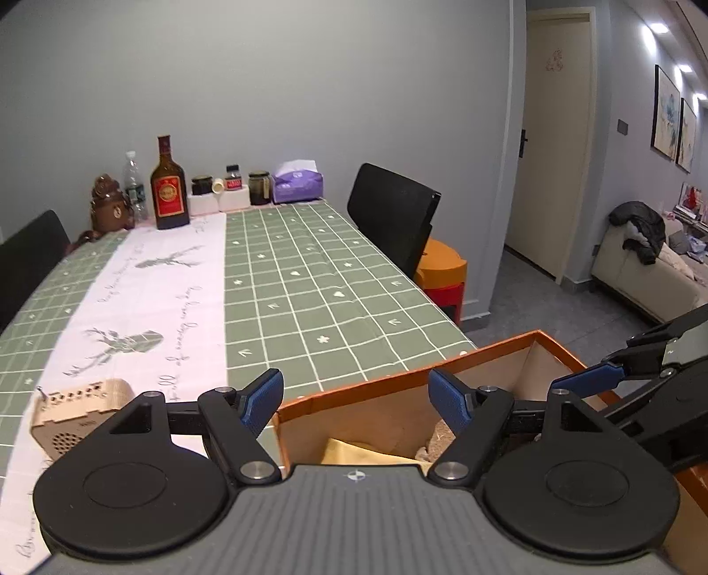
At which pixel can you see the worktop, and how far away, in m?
(332,283), 0.523 m

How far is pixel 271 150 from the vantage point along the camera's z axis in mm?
912

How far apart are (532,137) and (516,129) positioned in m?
1.276

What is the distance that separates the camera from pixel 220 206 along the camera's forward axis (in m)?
0.863

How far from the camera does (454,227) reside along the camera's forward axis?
4.244 ft

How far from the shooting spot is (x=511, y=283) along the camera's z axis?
208.0 cm

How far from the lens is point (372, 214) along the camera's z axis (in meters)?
0.780

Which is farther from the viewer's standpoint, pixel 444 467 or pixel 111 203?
pixel 111 203

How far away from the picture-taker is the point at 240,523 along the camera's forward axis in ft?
0.143

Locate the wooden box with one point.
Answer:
[79,411]

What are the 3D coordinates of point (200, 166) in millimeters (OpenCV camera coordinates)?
(-461, -384, 856)

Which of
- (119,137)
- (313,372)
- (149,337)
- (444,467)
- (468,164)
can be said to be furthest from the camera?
(468,164)

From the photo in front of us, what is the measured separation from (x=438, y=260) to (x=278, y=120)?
65.4 centimetres

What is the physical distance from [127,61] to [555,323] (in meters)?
2.287

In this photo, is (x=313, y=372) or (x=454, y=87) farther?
(x=454, y=87)

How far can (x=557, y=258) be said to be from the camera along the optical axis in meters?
2.096

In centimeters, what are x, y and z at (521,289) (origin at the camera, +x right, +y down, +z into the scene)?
(110.9, -3.5, 202.1)

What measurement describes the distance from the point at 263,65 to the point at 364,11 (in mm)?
374

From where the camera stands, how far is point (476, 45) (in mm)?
915
